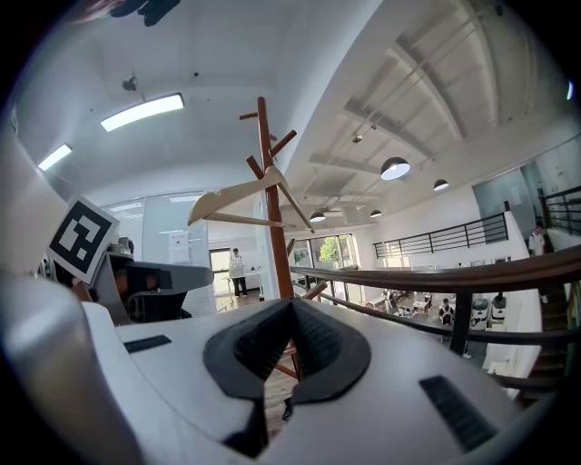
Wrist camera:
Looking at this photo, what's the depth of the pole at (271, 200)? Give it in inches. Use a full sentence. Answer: The camera is separated from the pole at (271, 200) by 12.9in.
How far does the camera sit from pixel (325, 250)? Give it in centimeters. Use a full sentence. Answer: Pixel (325, 250) is at a depth of 646.1cm.
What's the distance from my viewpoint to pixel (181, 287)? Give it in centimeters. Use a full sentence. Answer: The estimated depth of pixel (181, 287) from the camera is 12.1cm.
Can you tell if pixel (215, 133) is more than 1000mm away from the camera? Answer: yes
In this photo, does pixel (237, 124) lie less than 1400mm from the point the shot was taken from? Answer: no
